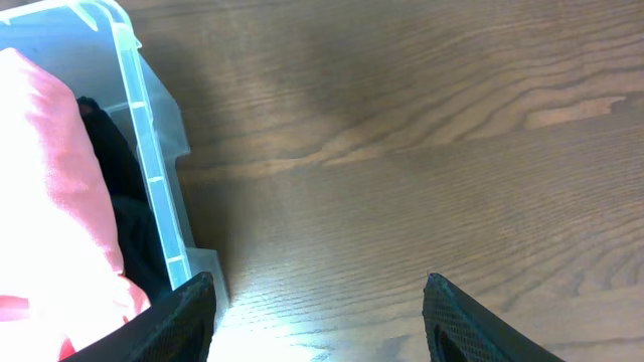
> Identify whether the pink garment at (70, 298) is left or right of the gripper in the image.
Left
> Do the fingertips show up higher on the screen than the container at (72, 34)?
Nope
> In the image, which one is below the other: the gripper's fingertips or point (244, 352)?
Point (244, 352)
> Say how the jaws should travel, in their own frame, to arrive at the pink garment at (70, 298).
Left by 135 millimeters; down by 61 millimeters; forward by 60 millimeters
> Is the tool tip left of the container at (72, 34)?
Nope
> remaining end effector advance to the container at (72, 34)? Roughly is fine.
188 millimeters
